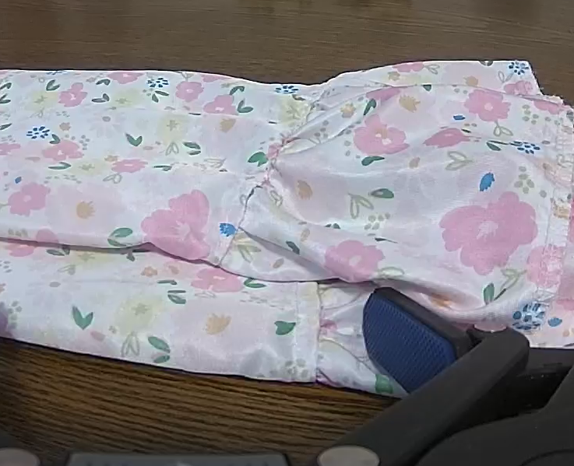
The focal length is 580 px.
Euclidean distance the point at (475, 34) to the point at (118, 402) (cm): 31.6
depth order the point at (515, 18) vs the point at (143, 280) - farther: point at (515, 18)
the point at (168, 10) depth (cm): 36.1
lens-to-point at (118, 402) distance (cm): 14.4
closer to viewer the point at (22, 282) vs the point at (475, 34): point at (22, 282)
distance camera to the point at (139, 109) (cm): 23.2
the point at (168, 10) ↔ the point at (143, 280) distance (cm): 25.6
